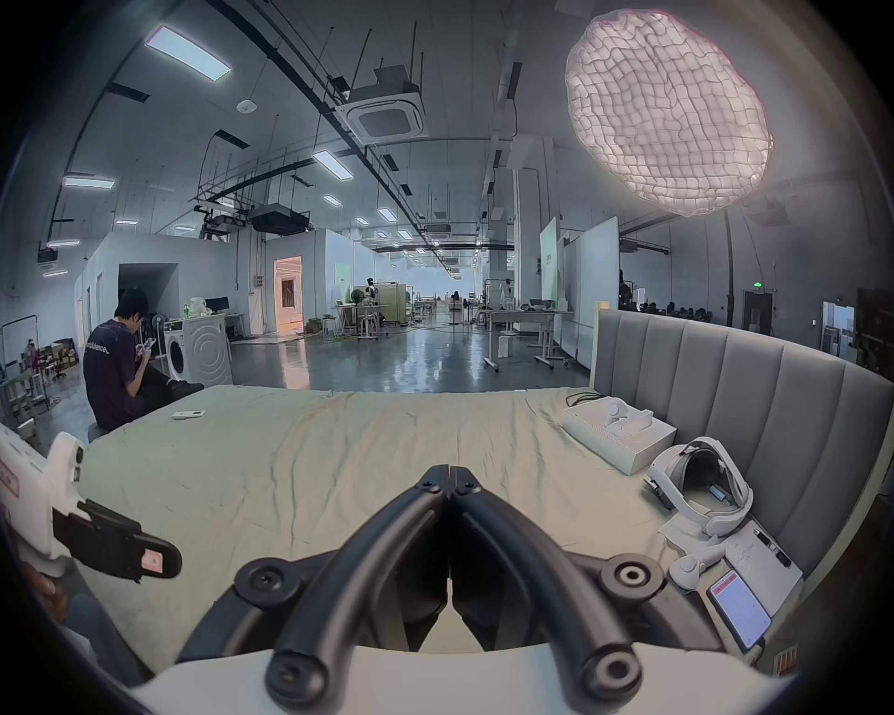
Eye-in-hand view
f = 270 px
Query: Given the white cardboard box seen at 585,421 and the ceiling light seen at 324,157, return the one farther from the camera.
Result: the ceiling light
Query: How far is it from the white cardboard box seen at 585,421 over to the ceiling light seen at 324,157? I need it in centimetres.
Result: about 513.6 cm
